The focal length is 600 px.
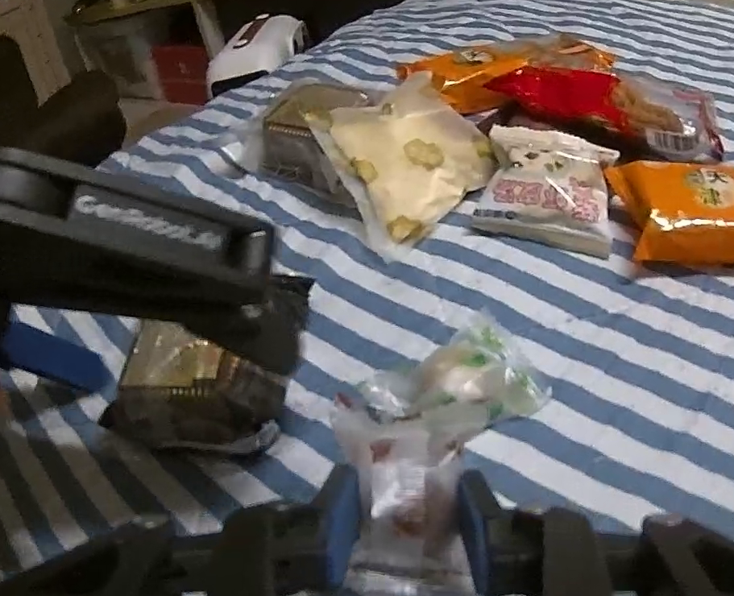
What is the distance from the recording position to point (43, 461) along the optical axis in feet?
0.737

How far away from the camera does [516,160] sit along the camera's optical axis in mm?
263

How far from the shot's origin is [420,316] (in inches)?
9.69

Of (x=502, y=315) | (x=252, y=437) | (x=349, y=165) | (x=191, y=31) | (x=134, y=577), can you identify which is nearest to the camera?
(x=134, y=577)

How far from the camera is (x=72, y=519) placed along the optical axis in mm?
204

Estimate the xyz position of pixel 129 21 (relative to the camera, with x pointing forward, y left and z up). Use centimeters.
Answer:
(125.2, 57.6, 66.9)

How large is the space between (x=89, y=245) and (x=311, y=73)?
34.7 cm

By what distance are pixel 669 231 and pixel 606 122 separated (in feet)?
0.292

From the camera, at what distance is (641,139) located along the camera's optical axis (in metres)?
0.282

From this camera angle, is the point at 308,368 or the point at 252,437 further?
the point at 308,368

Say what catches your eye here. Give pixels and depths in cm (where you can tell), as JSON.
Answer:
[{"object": "green-printed candy", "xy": [468, 382], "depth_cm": 19.5}, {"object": "small clear candy wrapper", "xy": [408, 490]}]

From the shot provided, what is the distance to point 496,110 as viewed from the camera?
1.079ft

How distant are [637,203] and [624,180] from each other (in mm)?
19

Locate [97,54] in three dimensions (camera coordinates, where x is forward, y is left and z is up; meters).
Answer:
(1.429, 0.744, 0.674)

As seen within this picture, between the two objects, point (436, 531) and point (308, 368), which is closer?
point (436, 531)

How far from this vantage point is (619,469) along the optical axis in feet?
0.594

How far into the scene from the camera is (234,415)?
0.656 feet

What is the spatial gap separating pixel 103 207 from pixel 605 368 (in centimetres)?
17.8
